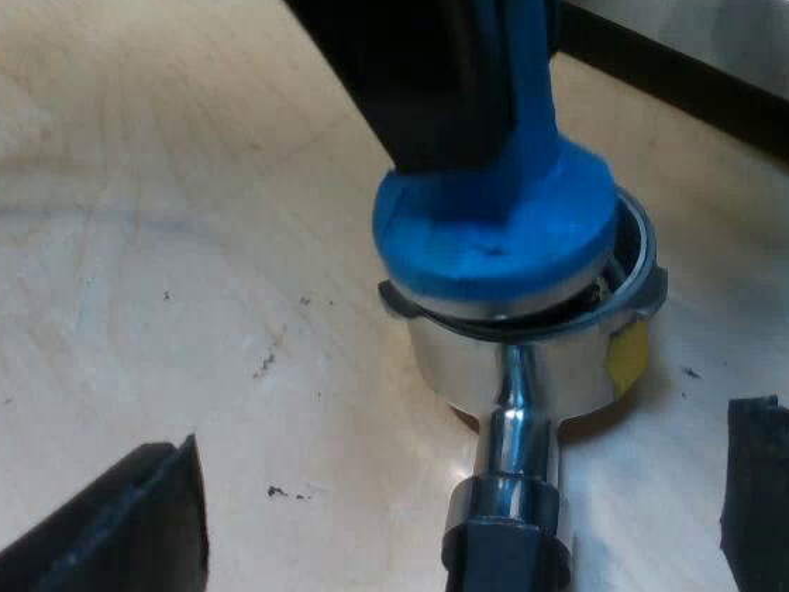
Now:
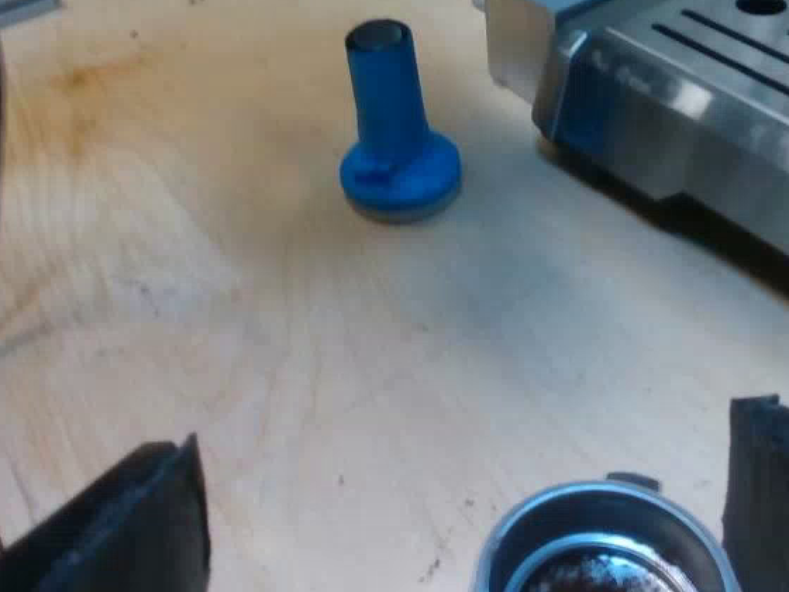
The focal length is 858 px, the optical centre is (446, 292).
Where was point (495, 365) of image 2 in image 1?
[330, 174]
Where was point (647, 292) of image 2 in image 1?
hidden
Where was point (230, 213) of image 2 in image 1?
[38, 58]
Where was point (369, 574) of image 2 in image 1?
[199, 378]
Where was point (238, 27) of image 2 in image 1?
out of view
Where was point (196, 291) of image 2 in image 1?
[2, 135]
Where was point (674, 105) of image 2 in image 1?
out of view
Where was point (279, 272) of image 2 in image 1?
[94, 109]
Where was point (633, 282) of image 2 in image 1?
hidden
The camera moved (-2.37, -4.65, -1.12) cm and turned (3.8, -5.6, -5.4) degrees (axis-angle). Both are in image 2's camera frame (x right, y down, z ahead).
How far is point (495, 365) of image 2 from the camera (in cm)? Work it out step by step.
Match in image 1: (330, 174)
Lens distortion: small
With the camera's turn undone = (330, 174) rotated by (-3.8, 5.6, 5.4) degrees = (424, 226)
Parallax in y = 226 - 365 = -139 px
Pixels from centre = 226 - 292 = -66 px
Depth = (focal length * move down - pixels from centre * move ahead) / parallax = (858 * (-4.65) - (-66) * (-1.12)) / (-139) = (-3989.7 - 73.92) / (-139) = -4063.62 / (-139) = 29.2 cm
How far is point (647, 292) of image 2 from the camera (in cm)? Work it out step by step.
Match in image 1: hidden, so can't triangulate
Depth by eye ~ 30.9 cm
